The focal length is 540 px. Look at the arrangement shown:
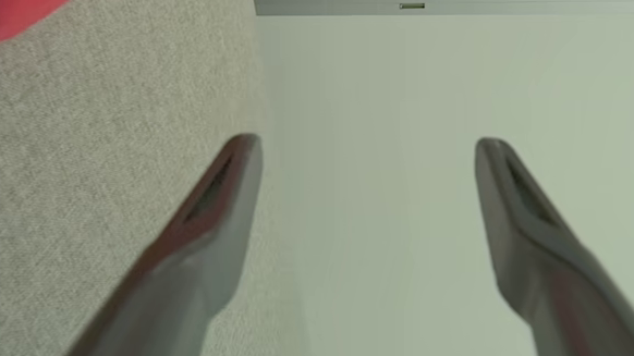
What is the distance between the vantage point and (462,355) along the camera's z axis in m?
1.198

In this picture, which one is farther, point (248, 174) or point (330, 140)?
point (330, 140)

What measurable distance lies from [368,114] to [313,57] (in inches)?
5.17

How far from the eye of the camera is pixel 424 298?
110.3 centimetres

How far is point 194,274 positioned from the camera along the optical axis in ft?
0.251

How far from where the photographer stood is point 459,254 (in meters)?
1.011

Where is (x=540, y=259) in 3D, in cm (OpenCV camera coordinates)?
(3.3, 1.2, 7.7)

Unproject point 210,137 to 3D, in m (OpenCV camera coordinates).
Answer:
(-0.061, -0.025, 0.319)

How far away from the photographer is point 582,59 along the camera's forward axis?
28.66 inches

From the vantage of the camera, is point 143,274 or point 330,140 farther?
point 330,140

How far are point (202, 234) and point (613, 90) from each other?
0.822 metres

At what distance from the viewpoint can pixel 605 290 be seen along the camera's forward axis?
7.0 centimetres

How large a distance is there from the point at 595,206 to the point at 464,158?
9.56 inches

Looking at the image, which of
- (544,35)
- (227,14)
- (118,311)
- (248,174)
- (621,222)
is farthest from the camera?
(621,222)

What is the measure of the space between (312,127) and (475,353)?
657mm

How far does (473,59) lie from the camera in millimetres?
760

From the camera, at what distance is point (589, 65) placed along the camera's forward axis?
2.401 ft

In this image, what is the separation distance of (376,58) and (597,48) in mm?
317

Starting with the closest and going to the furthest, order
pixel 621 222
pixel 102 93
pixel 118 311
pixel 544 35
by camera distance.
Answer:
1. pixel 118 311
2. pixel 102 93
3. pixel 544 35
4. pixel 621 222

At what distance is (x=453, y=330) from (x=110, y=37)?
3.529 feet

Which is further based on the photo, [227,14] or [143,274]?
[227,14]

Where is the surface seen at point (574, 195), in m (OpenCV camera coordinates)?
(0.438, 0.029, 0.879)

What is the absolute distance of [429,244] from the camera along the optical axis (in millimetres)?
1007
